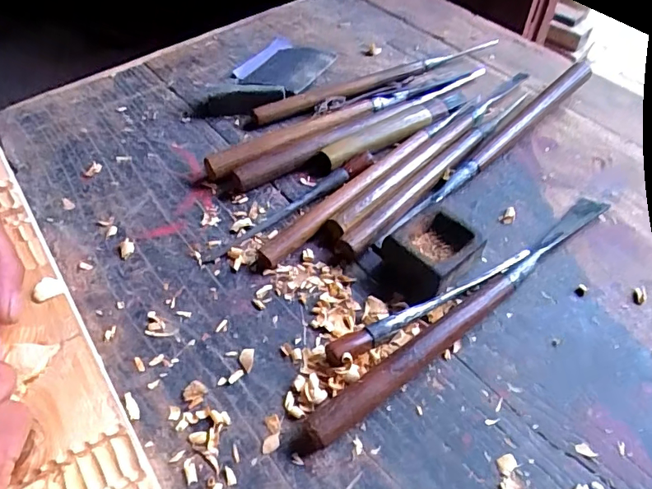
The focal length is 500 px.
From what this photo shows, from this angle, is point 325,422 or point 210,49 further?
point 210,49

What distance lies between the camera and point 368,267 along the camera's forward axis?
1.087ft

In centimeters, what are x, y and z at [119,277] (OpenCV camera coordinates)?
(-13.3, 2.1, 32.2)

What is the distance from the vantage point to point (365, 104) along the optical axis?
41.8cm

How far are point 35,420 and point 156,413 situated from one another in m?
0.056

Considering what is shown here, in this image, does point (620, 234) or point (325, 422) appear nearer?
point (325, 422)

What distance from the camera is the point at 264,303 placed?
0.310m

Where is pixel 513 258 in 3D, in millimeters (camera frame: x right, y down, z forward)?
(123, 9, 327)

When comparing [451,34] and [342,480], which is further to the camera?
[451,34]

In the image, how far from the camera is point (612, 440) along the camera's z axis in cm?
25.6

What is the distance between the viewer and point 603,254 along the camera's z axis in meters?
0.332

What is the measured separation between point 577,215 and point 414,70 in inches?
7.98

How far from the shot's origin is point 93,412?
23.6cm

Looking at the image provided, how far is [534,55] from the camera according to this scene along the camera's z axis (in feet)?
1.634

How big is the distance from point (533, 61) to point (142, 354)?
1.466 ft

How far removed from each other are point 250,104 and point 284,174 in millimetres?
90

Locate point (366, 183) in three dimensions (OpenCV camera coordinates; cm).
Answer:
(3.0, -4.5, 36.2)

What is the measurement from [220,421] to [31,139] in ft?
0.997

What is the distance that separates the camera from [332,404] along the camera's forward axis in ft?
0.821

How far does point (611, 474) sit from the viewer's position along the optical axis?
0.247 metres

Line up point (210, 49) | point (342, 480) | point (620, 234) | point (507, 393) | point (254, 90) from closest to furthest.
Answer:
point (342, 480)
point (507, 393)
point (620, 234)
point (254, 90)
point (210, 49)

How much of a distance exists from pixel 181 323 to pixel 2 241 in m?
0.104

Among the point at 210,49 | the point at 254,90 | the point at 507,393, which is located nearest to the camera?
the point at 507,393
